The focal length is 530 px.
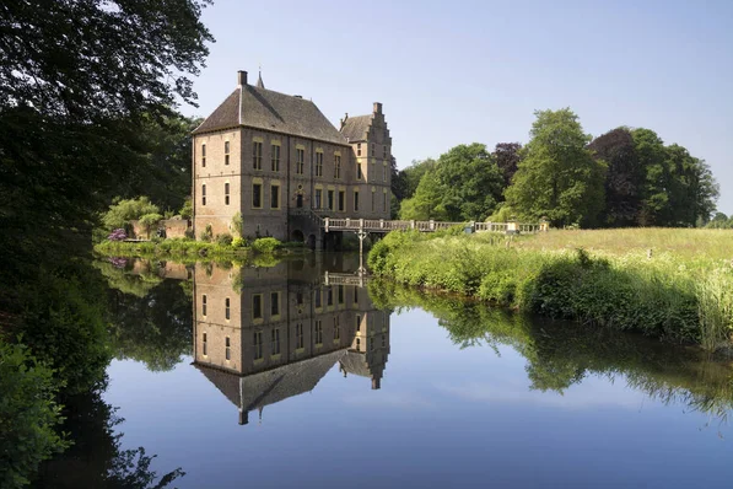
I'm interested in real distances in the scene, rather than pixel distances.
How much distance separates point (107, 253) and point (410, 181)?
44440mm

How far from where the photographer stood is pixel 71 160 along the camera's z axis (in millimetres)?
5504

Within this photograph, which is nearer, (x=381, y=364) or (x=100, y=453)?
(x=100, y=453)

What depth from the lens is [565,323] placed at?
12635 mm

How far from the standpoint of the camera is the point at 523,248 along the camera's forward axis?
19.0 m

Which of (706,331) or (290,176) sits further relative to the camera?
(290,176)

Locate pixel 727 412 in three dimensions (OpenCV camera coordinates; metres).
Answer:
(4.91, 2.28, 7.14)

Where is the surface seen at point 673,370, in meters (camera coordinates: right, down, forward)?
(5.15, 2.11, 8.82)

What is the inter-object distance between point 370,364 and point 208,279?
12.8 m

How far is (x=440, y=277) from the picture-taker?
18325 millimetres

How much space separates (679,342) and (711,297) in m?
1.18

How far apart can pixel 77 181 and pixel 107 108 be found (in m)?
2.18

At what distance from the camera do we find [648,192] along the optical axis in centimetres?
4650

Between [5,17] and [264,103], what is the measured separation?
30800mm

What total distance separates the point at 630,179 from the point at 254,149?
3319 cm

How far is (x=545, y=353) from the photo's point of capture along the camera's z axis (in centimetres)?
1001

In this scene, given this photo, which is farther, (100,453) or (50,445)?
(100,453)

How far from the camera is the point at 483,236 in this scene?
2357 centimetres

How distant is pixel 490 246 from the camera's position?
19245 mm

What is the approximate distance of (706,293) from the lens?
999 cm

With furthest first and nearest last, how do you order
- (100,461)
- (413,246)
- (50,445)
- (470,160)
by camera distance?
(470,160) > (413,246) > (100,461) > (50,445)

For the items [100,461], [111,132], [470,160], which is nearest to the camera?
[100,461]

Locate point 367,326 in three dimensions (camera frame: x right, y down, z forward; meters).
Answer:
(0.03, 2.00, 12.88)
